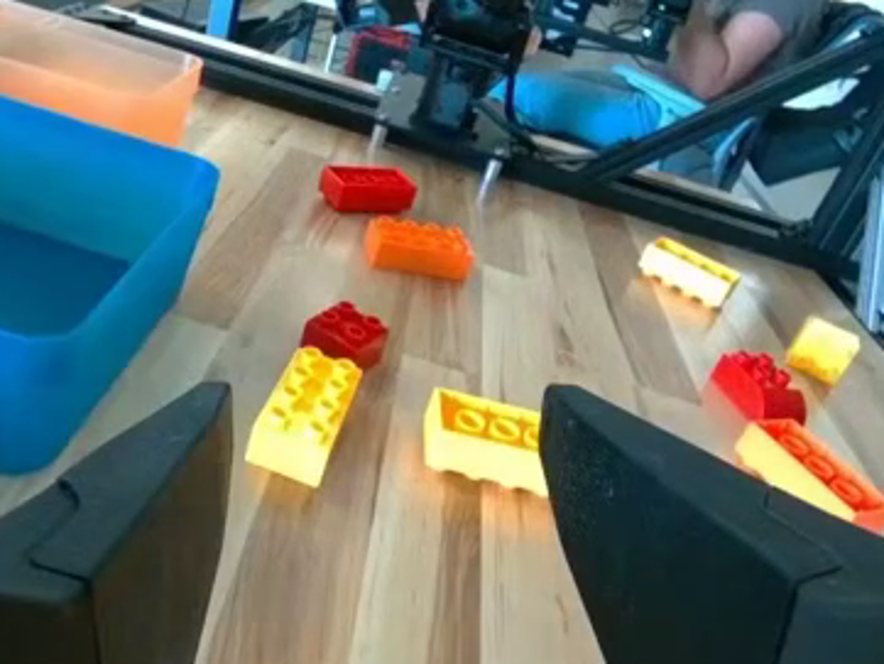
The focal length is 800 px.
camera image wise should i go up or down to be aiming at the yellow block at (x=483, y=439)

Needs to go down.

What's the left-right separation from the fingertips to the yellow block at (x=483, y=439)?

Around 5.4 cm to the right.

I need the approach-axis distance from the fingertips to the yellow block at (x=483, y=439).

About 19.5 cm, forward only.

